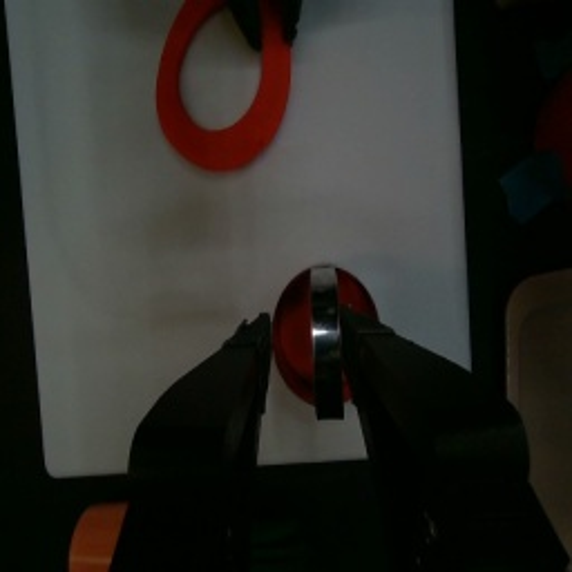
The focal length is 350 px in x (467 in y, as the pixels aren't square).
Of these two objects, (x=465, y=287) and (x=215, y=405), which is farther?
(x=465, y=287)

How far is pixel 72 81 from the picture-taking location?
8.11 inches

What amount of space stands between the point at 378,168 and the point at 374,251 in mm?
34

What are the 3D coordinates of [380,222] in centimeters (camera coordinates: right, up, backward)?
(5.3, 2.6, -19.0)

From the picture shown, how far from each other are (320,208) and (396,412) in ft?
0.39

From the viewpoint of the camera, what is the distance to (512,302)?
0.18 meters

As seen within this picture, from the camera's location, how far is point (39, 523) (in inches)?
8.57

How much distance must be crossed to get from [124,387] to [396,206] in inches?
6.94

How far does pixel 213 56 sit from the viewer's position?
0.20 meters

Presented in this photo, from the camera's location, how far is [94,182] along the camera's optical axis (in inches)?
8.13

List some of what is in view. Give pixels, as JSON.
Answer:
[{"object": "cutter", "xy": [320, 394]}]

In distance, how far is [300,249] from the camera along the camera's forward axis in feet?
0.64

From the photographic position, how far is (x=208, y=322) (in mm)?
202

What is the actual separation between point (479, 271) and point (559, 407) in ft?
0.23

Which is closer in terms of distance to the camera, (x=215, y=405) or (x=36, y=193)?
(x=215, y=405)

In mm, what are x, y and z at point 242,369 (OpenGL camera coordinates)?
(-11, -17, -97)

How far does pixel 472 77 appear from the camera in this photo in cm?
18.3

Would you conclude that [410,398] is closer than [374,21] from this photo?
Yes
